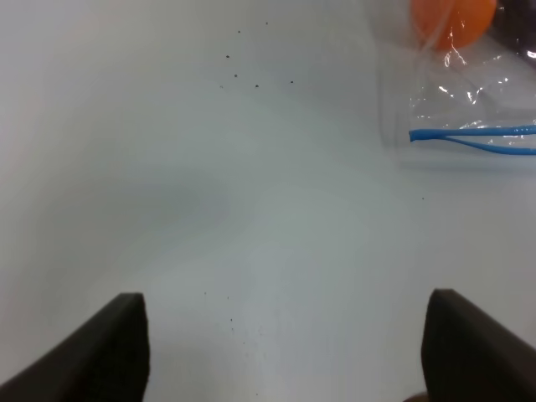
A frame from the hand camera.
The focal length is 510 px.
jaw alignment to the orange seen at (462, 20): Right by 17.6 centimetres, up by 4.6 centimetres
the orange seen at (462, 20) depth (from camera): 47.7 centimetres
